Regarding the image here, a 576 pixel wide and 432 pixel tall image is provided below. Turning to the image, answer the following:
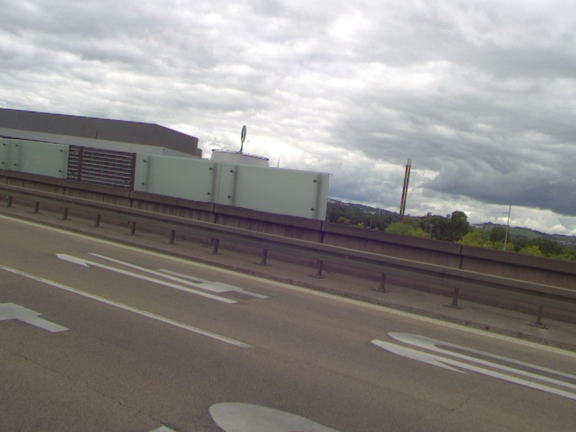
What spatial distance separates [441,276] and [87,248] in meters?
6.83

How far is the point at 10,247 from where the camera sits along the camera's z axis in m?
9.52

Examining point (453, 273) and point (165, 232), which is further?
point (165, 232)

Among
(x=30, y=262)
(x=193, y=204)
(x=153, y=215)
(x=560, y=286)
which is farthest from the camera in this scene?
(x=193, y=204)

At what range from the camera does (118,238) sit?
12.2 metres

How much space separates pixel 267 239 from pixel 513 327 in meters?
4.85

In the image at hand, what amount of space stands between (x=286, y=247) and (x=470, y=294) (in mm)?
3572

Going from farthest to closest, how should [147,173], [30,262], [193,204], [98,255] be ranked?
[147,173] → [193,204] → [98,255] → [30,262]

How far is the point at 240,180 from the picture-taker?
12.7 meters

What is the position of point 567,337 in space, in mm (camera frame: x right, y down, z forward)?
(4073, 1701, 7689)

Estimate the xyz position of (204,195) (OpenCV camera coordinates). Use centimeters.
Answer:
(-210, -49, 1337)

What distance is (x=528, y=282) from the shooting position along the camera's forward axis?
9304mm

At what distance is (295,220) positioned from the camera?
38.7 ft

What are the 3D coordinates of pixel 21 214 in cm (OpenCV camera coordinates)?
(-733, -6, 1481)

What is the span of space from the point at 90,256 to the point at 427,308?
19.5 ft

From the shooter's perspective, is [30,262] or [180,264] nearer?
[30,262]

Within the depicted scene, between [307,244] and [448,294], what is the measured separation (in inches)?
112

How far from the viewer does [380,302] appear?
879cm

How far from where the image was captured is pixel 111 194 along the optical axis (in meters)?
15.0

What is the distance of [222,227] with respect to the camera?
11314 millimetres

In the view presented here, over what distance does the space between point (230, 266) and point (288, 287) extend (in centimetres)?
162

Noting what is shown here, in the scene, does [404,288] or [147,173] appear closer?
[404,288]

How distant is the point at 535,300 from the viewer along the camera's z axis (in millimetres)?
8009
